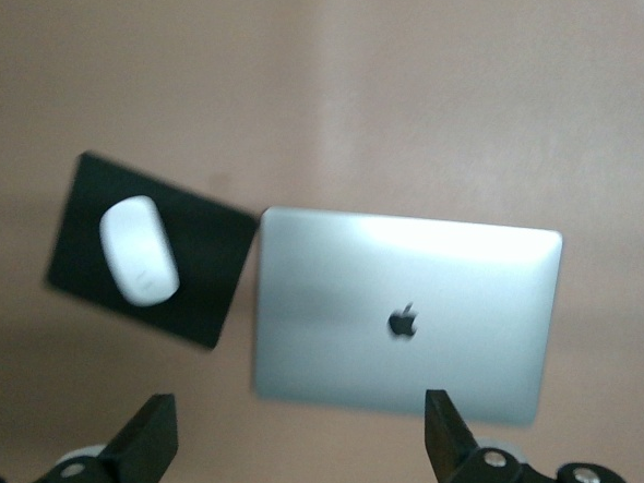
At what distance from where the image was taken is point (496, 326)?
1.421 feet

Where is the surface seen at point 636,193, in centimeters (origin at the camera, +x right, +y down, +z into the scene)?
(31.3, -4.8, 41.0)

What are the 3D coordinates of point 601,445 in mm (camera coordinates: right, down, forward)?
(301, 219, 445)

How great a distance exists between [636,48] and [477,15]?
0.154 metres

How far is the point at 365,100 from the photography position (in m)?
0.420

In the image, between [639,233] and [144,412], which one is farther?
[639,233]

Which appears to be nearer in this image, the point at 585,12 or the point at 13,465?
the point at 585,12

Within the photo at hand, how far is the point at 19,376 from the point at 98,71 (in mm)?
356

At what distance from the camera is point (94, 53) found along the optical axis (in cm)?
43.5

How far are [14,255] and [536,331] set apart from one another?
569mm

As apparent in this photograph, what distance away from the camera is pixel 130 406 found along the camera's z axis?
1.588 ft

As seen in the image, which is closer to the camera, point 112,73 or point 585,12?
point 585,12

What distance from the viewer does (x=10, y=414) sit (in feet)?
1.631

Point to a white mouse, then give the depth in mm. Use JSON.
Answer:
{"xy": [139, 249], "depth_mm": 436}

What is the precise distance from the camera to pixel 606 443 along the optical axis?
444 millimetres

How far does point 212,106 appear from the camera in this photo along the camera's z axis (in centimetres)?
43.3

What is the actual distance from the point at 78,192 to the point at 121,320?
14.6 centimetres

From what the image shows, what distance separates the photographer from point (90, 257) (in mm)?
464
